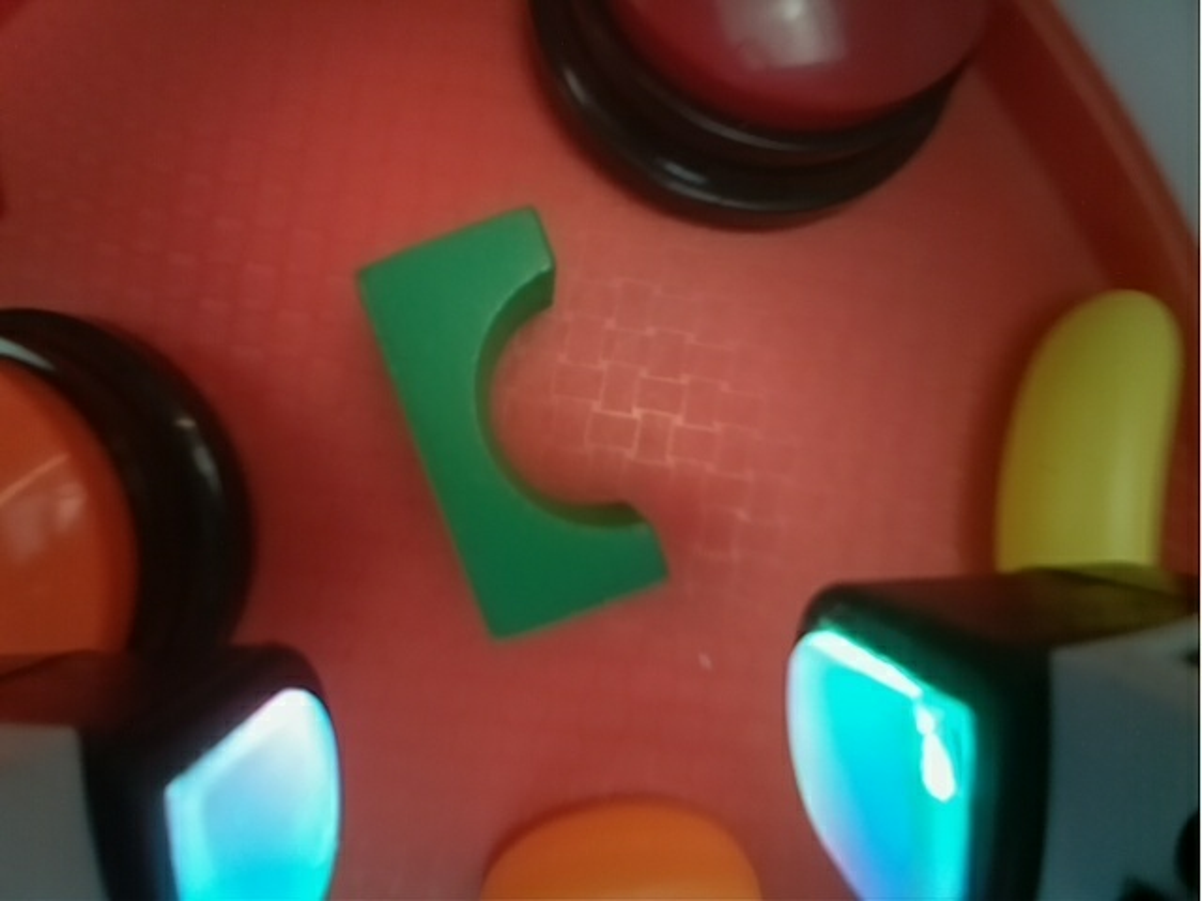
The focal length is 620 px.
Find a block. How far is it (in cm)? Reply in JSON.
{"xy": [472, 451], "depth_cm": 9.1}
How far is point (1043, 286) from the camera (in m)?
0.130
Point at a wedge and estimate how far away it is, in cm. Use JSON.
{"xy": [620, 855], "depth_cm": 11.5}
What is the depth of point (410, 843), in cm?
12.4
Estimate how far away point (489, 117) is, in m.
0.121
